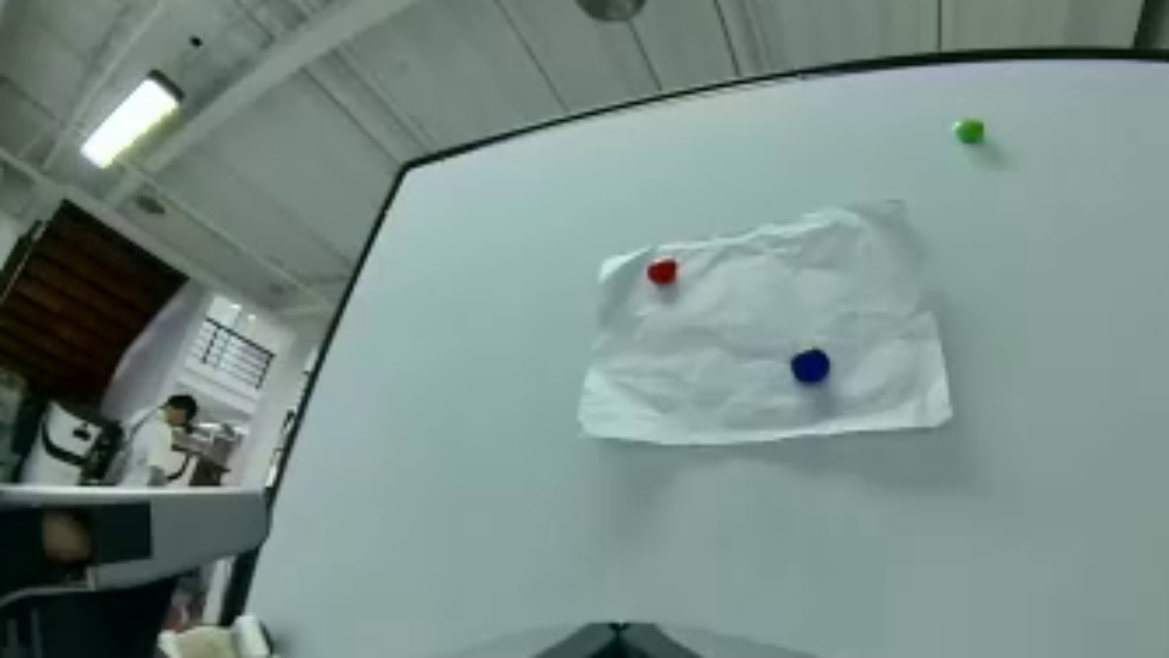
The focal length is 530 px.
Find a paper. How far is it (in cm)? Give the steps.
Location: (778, 327)
Edge pixels: (593, 343), (931, 314)
Apparent size = √((931 - 593)² + (343 - 314)²) = 339 px
Actual size ≈ 30.4 cm
Depth = focal length · actual size / apparent size = 530 · 30.4 / 339 = 47.5 cm
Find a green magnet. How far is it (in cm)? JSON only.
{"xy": [971, 134], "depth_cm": 45.3}
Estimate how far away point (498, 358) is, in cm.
55.1
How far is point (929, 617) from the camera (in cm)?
30.5
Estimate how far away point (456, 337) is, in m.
0.591
